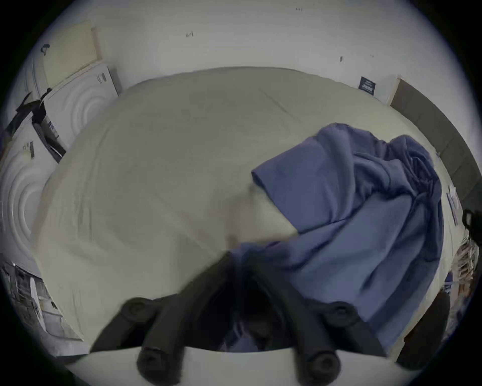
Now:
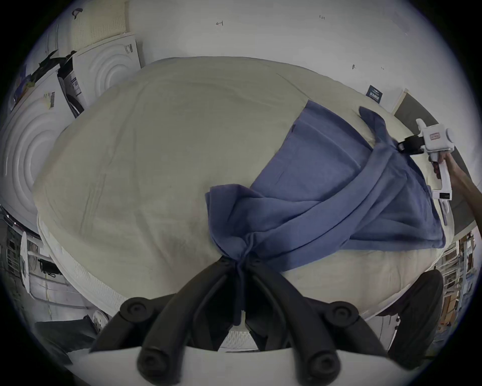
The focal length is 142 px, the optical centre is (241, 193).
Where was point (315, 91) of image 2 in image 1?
[302, 100]
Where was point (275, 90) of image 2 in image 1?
[245, 116]
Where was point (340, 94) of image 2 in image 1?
[332, 97]
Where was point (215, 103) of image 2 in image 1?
[161, 163]
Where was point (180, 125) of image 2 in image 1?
[121, 211]
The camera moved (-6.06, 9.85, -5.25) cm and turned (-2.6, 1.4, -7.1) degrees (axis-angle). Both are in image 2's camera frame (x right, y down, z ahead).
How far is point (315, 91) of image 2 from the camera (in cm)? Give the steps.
Same point in image 1: (302, 100)
Lens distortion: too large to triangulate
Depth ≈ 33.1 cm
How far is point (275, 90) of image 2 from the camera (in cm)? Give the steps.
Same point in image 1: (245, 116)
Lens distortion: too large to triangulate
Depth ≈ 27.2 cm
